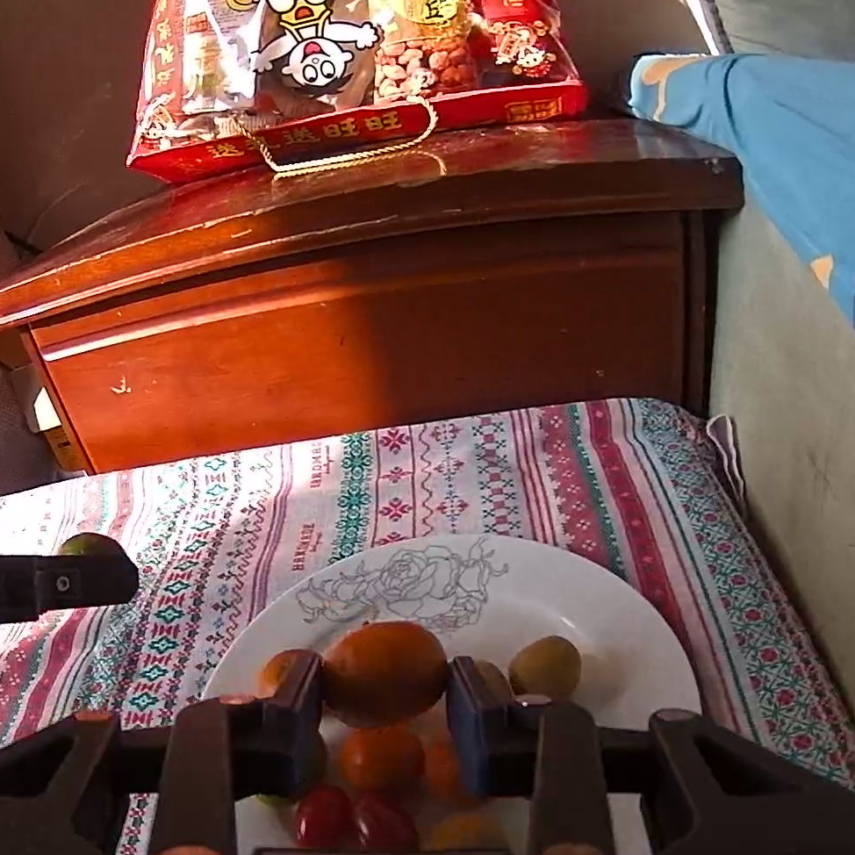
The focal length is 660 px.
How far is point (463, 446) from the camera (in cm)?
39.5
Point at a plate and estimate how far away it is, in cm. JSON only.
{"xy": [609, 621], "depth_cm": 26.7}
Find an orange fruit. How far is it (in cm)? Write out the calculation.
Position in the image: (385, 670)
Endpoints: (380, 621), (390, 724)
Apparent span = √((390 - 380)² + (724 - 621)²) = 103 px
True span ≈ 2.2 cm
Distance from the camera = focal length × true span / apparent span = 660 × 2.2 / 103 = 14.1 cm
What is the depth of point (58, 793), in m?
0.064
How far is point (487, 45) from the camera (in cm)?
40.4
